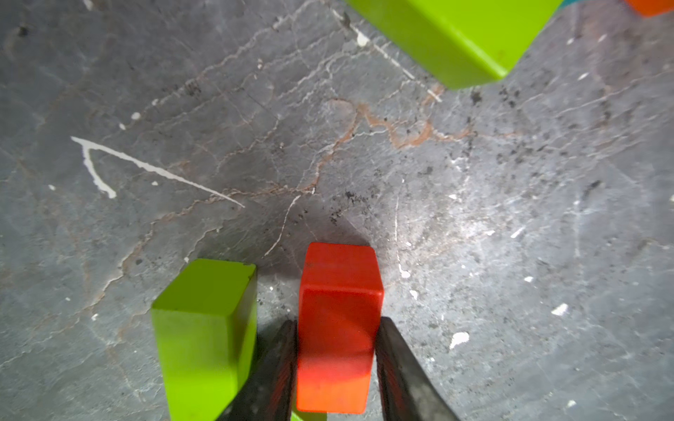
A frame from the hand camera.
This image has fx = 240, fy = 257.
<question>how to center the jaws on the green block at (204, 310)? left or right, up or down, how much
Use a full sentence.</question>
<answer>The horizontal and vertical correction to target the green block at (204, 310) is 1.8 inches left and 0.7 inches up.</answer>
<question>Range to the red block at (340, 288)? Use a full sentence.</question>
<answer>As far as I can tell, the red block at (340, 288) is 3.2 inches from the camera.</answer>
